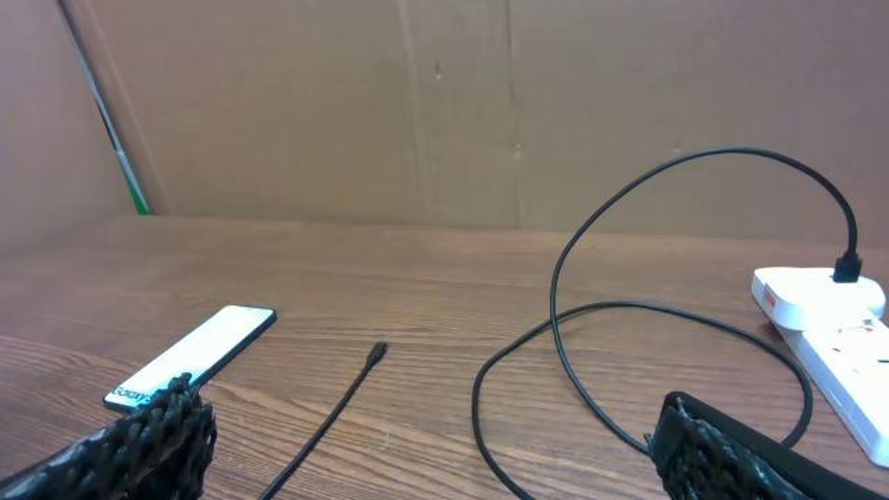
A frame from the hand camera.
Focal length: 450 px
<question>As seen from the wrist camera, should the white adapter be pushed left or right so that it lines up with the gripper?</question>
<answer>Left</answer>
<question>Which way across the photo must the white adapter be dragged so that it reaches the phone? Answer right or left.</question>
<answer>Left</answer>
